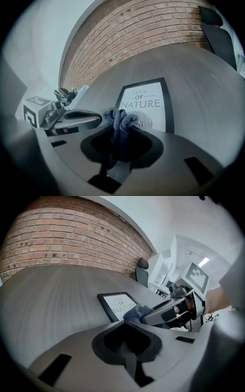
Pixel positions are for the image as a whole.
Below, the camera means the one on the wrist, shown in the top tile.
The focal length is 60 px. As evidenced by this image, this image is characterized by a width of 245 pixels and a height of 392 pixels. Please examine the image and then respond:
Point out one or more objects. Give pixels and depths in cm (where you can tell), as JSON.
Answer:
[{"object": "bunched blue-grey cloth", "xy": [118, 118], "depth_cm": 10.2}, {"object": "brick wall", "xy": [153, 27]}]

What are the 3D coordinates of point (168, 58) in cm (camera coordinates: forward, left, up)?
(21.6, -24.1, 19.9)

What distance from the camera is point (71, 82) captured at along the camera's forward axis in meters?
1.277

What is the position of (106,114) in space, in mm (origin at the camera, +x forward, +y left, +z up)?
(117, 32, -37)

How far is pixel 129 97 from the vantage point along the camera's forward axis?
7.31 inches

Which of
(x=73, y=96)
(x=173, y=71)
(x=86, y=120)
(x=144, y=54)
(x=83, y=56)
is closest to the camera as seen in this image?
(x=86, y=120)

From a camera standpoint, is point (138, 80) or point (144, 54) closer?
point (138, 80)

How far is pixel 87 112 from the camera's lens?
5.47 inches

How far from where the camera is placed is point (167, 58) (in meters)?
0.218

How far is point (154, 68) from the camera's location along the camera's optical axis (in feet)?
0.742

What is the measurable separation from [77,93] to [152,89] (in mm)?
1329

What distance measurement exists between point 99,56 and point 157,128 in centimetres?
87.1

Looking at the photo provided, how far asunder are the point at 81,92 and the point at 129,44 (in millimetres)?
1137

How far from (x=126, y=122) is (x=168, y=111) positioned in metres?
0.089

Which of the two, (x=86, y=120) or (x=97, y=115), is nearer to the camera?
(x=86, y=120)

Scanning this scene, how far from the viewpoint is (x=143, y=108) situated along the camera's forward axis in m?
0.139

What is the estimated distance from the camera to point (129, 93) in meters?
0.199

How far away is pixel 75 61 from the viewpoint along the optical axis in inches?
28.72
